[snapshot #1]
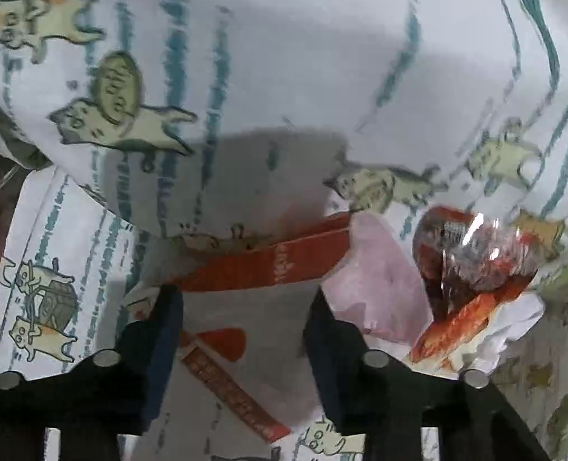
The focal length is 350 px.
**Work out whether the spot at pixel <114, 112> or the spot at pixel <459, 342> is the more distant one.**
The spot at pixel <459, 342>

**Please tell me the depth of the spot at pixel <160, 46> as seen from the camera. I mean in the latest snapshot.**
78 millimeters

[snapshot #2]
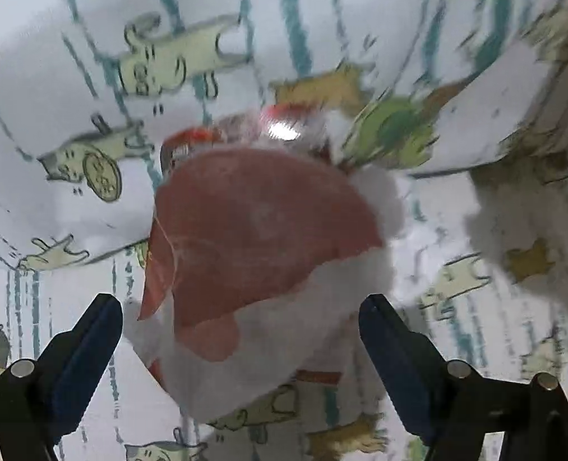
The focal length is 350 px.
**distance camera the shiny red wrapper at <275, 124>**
122 millimeters

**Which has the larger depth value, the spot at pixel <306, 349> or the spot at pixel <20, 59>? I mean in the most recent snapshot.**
The spot at pixel <306, 349>

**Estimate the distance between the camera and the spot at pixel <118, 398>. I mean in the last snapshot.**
170 millimeters

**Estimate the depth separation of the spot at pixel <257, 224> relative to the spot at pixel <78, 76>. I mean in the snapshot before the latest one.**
62 millimeters

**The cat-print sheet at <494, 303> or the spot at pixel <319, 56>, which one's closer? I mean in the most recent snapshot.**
The spot at pixel <319, 56>

